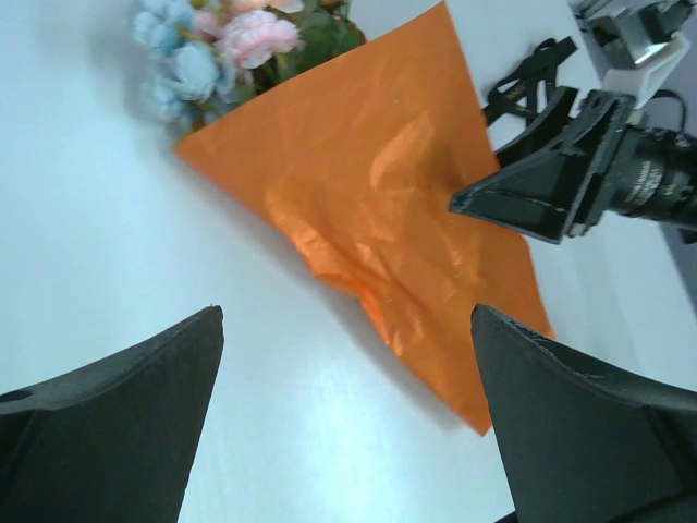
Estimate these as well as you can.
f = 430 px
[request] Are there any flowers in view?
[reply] Yes, at the top
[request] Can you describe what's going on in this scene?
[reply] A crinkled orange sheet or wrapper lies on a shiny white surface, with pale blue and pink flowers and some green leaves at its upper end. A black robotic gripper reaches in from the right, over the orange material. Two dark gripper fingers frame the bottom corners of the view.
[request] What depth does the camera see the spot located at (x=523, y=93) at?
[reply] 62.8 centimetres
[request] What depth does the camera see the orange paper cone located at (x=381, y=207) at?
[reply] 34.7 centimetres
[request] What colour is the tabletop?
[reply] White
